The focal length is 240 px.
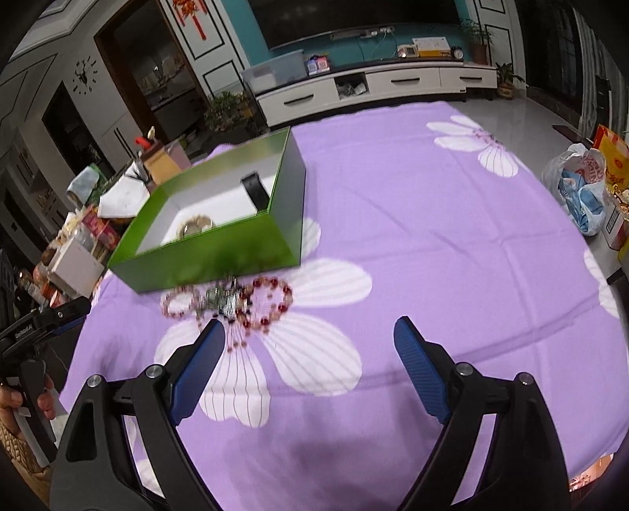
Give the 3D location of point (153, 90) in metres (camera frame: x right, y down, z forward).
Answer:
(-2.577, -2.703, 2.625)

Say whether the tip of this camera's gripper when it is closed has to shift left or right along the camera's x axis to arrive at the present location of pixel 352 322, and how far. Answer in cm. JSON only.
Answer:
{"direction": "right", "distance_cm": 3.2}

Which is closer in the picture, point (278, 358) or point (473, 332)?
point (473, 332)

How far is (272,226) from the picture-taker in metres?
0.202

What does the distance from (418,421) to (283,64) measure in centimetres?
196.2

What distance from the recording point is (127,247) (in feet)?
0.978

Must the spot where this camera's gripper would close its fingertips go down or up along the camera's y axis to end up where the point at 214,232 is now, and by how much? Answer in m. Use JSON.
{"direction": "up", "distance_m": 0.057}

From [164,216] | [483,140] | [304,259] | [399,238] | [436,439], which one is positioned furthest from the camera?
[164,216]

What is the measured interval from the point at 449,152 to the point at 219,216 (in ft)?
1.212

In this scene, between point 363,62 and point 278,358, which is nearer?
point 278,358

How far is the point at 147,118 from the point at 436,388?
3.092 meters

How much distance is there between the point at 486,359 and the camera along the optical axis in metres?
0.130

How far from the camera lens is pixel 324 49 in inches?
56.96

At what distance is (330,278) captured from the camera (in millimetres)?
224

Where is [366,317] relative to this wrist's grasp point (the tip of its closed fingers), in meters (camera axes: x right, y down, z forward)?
(0.044, 0.013, 0.058)

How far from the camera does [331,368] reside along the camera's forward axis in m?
0.169

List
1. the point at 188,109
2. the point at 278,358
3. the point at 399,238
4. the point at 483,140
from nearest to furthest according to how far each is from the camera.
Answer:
the point at 278,358 < the point at 399,238 < the point at 483,140 < the point at 188,109

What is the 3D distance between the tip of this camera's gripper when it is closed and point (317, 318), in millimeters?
73

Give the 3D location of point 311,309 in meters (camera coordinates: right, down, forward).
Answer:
(0.000, 0.047, 0.208)

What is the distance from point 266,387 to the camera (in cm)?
17.2

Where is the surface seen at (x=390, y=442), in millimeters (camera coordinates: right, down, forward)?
(53, 124, 119)

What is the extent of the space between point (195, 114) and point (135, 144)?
1.422 m

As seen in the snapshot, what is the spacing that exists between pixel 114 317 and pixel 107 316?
0.033 metres

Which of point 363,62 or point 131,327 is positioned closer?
point 131,327

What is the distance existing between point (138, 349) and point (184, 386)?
0.257 m

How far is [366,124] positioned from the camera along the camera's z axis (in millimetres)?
429

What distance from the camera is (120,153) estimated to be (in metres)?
2.071
